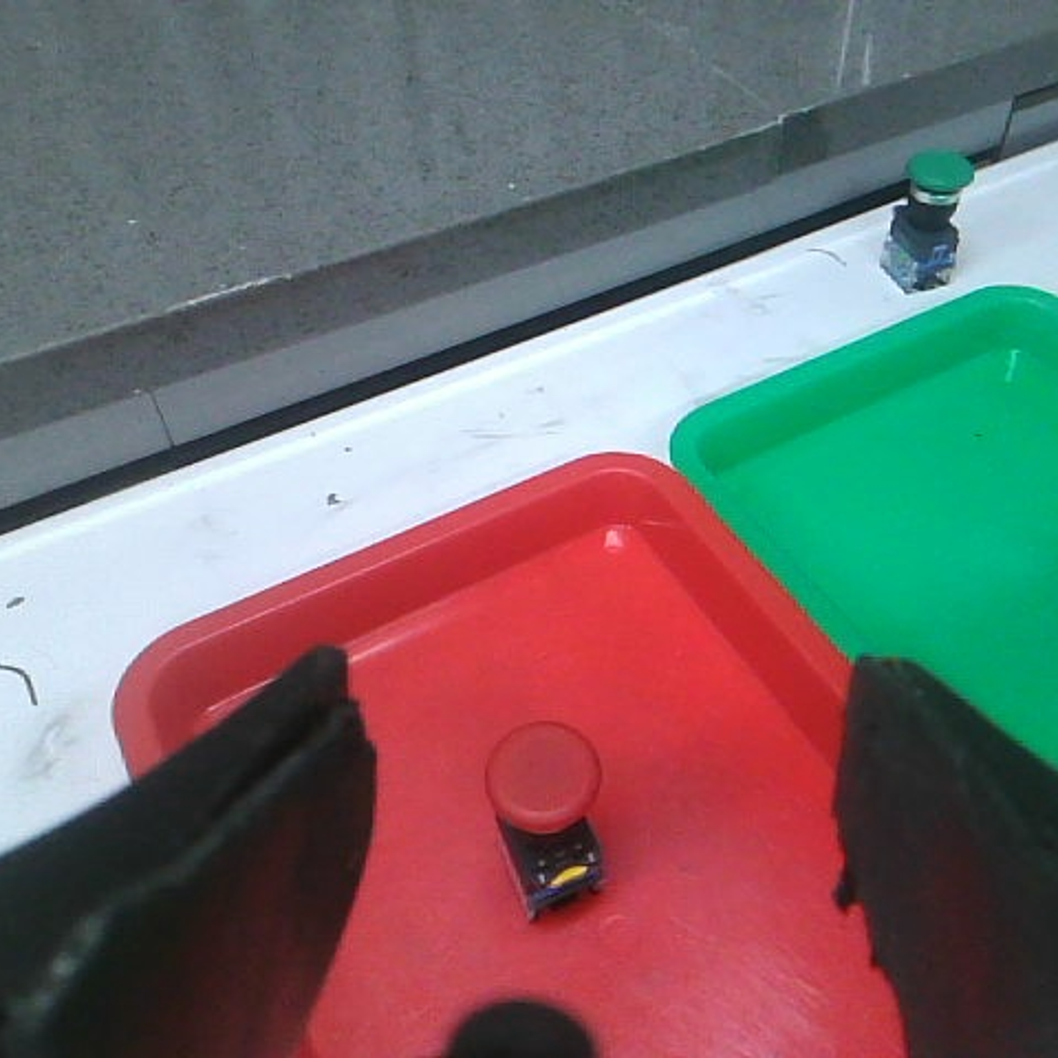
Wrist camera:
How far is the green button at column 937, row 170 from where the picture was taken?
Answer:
0.63 meters
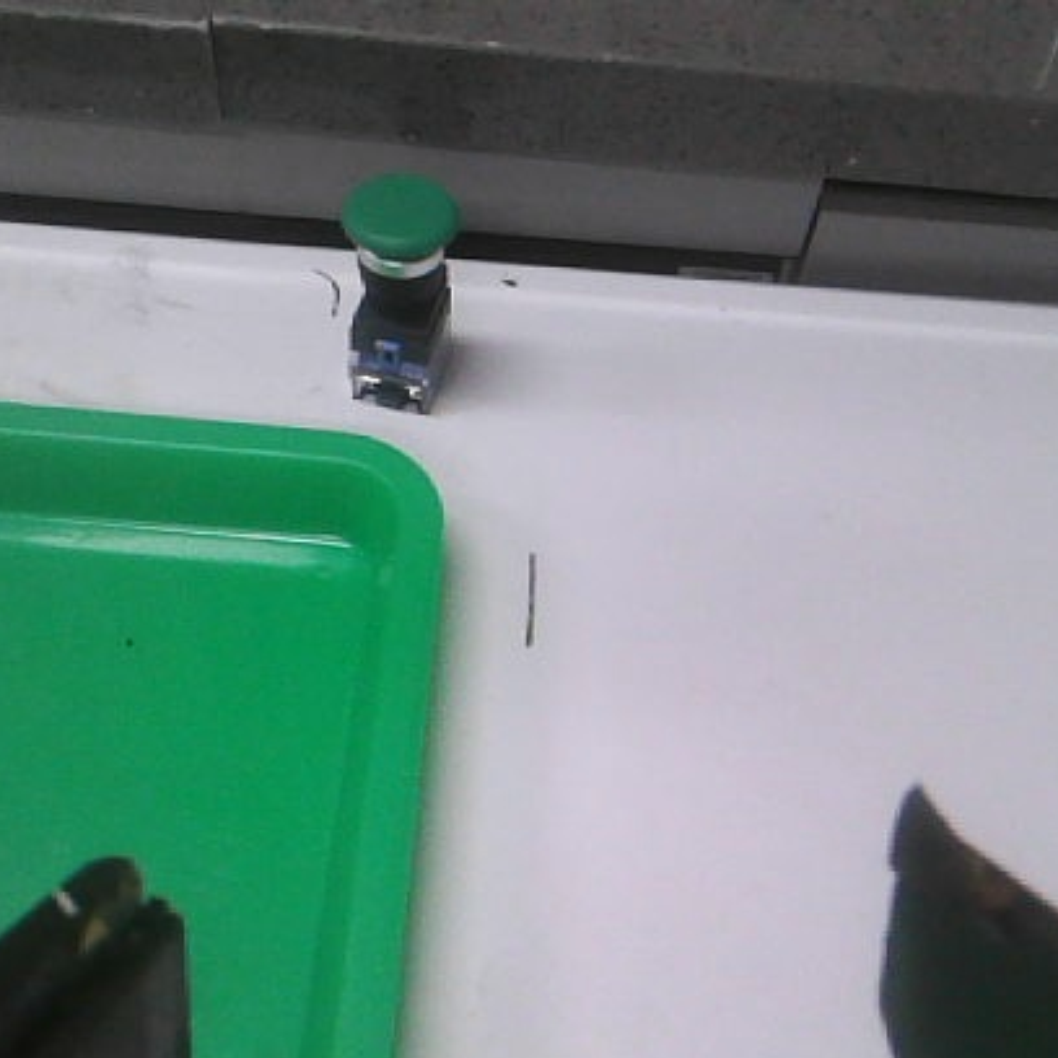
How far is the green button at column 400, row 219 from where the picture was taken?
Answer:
0.41 meters
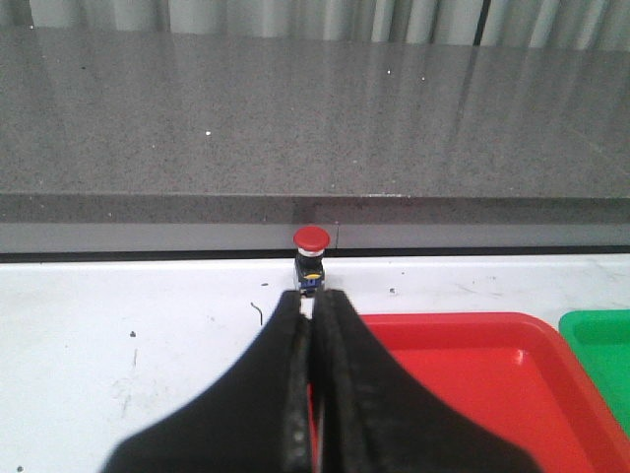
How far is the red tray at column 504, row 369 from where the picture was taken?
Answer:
0.47 meters
